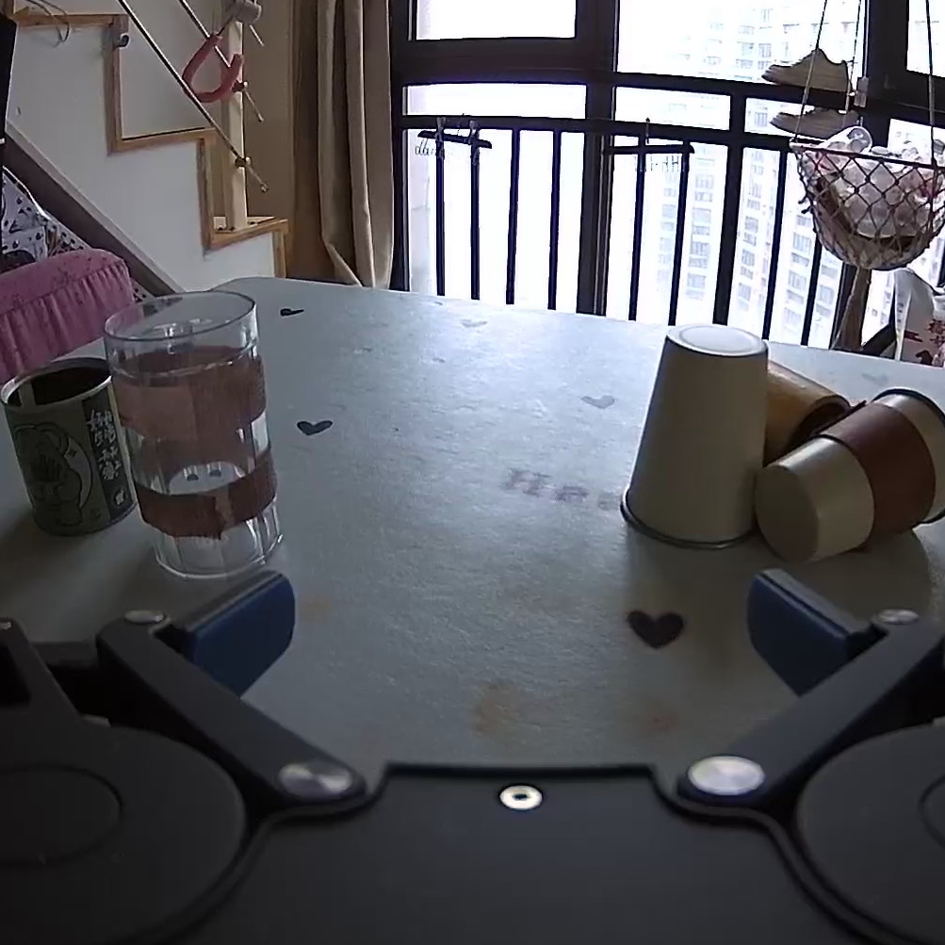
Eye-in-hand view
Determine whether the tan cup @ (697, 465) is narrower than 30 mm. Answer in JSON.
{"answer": false}
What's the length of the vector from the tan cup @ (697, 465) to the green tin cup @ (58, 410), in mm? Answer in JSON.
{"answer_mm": 334}
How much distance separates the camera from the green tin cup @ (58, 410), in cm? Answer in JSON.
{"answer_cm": 31}
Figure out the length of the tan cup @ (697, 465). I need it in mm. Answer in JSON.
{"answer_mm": 116}
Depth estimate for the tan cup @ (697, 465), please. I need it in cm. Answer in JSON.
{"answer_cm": 35}
